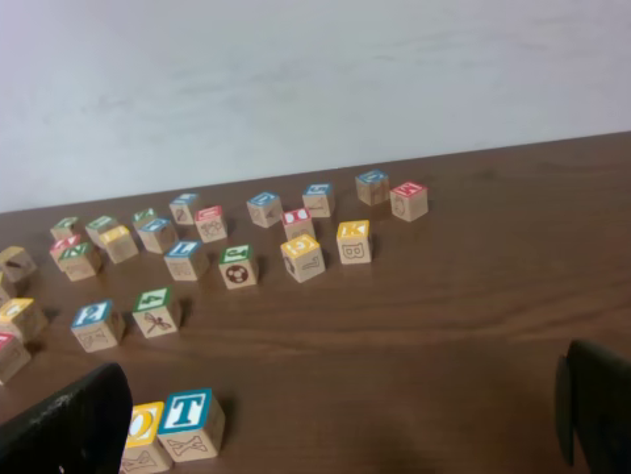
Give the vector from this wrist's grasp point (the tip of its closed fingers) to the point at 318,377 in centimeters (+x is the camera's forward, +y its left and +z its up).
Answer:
(21.6, 0.1, -6.7)

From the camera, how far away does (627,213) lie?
0.400m

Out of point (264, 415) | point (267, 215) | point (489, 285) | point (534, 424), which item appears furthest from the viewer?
point (267, 215)

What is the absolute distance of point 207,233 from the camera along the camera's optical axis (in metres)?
0.504

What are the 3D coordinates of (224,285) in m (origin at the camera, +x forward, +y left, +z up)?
(0.433, 0.091, -0.048)

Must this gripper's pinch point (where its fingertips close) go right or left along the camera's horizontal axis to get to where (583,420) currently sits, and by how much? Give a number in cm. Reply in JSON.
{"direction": "right", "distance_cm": 4.9}

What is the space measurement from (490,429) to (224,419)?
0.172m

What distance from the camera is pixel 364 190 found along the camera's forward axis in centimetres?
50.3

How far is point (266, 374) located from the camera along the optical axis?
12.71 inches

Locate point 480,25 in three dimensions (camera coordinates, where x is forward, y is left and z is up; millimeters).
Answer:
(503, -200, 255)

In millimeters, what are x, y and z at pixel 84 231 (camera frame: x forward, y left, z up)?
(578, 306, 8)

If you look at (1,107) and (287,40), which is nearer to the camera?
(287,40)

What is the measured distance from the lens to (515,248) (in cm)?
39.0

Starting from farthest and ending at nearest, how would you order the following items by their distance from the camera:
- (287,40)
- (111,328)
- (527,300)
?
(287,40), (111,328), (527,300)

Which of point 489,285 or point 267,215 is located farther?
point 267,215

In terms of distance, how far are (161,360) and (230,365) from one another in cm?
6.5

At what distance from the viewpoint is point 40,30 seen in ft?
1.874

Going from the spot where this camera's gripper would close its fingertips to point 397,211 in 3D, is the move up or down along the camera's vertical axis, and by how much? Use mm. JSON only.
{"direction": "up", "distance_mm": 63}

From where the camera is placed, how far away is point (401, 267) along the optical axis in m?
0.399

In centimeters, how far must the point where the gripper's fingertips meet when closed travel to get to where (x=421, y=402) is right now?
20.6

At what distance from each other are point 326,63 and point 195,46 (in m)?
0.172

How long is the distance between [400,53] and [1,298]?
53.7 cm

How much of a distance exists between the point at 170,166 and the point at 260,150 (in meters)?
0.145

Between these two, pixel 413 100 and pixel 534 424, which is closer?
pixel 534 424

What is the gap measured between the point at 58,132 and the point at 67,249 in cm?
24.5

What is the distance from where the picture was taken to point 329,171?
0.621m

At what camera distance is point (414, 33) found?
0.517m
